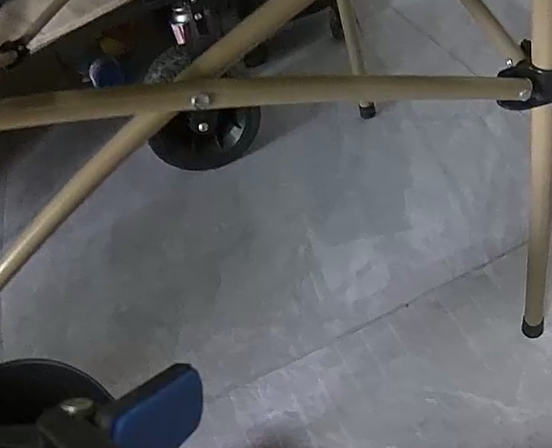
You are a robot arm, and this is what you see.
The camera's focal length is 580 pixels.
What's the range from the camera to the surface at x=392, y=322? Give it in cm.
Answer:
60.0 cm
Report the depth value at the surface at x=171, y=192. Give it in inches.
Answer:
33.3 in
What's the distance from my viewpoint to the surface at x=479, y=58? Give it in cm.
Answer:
87.5 cm
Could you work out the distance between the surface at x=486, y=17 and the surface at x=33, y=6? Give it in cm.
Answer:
57.8 cm
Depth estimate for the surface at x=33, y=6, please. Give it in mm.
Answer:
673 mm
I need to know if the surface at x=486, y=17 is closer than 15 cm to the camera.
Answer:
no
